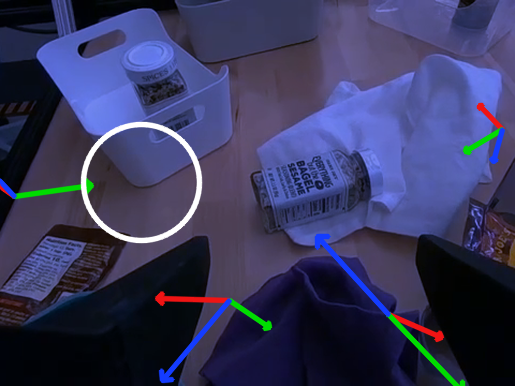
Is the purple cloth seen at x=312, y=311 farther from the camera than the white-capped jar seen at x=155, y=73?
no

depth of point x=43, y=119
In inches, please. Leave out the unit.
17.5

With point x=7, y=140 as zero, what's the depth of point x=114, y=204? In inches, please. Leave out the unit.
-50.9

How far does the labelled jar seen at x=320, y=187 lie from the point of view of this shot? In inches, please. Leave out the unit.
11.0

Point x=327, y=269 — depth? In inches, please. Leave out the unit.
8.1

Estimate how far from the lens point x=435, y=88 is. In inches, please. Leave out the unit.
12.4

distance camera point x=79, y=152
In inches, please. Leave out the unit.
16.0

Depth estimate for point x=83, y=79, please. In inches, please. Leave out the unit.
17.2

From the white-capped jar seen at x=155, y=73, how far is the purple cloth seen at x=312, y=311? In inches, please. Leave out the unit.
8.8

